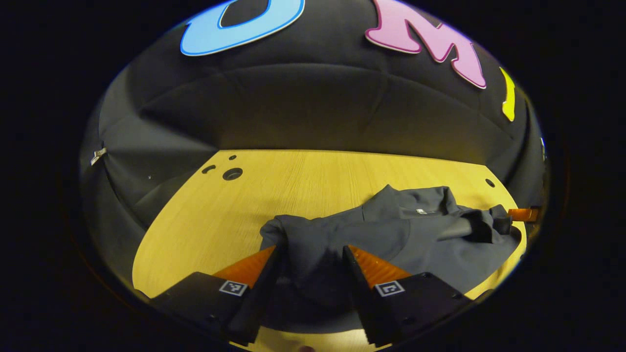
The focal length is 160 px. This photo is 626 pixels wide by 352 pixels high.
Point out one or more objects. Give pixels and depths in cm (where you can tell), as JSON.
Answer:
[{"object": "bunched sleeve", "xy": [299, 240], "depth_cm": 17.7}, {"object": "wooden table", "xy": [293, 181], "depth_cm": 32.3}, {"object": "rumpled grey garment", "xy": [415, 235]}]

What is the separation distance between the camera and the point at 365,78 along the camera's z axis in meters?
0.22

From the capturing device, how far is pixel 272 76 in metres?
0.23

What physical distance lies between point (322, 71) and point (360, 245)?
32.4 cm

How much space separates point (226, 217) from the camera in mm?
244

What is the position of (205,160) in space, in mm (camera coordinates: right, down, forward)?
(-354, -75, 429)

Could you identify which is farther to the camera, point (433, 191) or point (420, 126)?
point (420, 126)

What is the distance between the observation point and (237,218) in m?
0.24

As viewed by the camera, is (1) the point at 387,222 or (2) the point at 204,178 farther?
(2) the point at 204,178

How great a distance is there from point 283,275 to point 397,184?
0.967 ft

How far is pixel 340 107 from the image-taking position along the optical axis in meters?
0.29

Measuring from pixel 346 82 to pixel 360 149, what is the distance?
0.664 feet

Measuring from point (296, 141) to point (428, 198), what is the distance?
0.34 meters

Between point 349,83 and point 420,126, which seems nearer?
point 349,83

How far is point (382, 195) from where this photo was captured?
9.75 inches

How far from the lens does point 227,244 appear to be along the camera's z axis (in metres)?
0.20

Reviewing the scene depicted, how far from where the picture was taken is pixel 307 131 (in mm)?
355

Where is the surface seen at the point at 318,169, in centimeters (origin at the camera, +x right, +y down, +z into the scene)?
(1.4, -2.6, 35.3)
